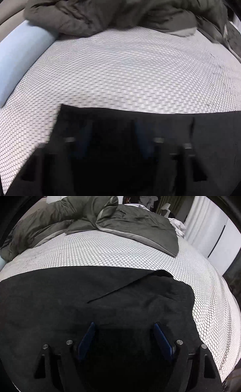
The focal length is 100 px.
The point at (115,11) lies at roughly two hundred seventy-three millimetres from the camera.
As for the point at (174,90) and the point at (105,62), the farther away is the point at (105,62).
The distance from the camera to the point at (91,57) exceeds that to the point at (175,120) by ninety-three millimetres.
From where the picture was taken, the point at (37,50) is about two hundred fifty-three millimetres away.
